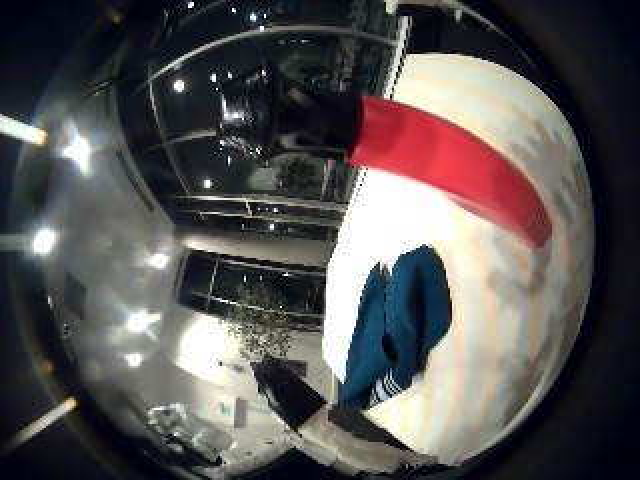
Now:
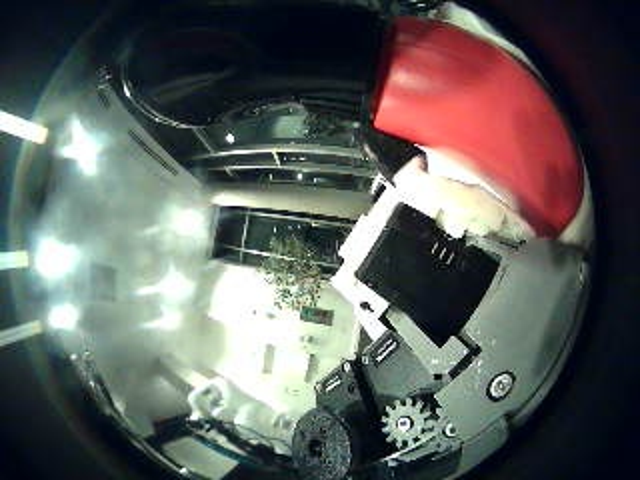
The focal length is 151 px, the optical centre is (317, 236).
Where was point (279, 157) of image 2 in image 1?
[250, 206]
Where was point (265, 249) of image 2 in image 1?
[232, 297]
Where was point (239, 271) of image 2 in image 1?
[204, 318]
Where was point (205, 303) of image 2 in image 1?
[169, 349]
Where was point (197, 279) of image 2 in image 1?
[162, 322]
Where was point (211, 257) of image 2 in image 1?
[176, 302]
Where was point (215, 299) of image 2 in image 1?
[179, 346]
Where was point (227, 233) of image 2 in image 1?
[193, 279]
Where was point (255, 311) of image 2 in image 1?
[221, 362]
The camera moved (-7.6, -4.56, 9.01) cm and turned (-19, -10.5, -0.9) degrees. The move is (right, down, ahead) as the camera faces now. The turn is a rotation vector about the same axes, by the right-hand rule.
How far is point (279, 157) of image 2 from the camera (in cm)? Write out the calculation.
Same point in image 1: (250, 206)
Lens distortion: too large to triangulate
Estimated depth ≈ 259.7 cm
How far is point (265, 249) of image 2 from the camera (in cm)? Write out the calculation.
Same point in image 1: (232, 297)
Lens distortion: too large to triangulate
Estimated depth ≈ 391.4 cm
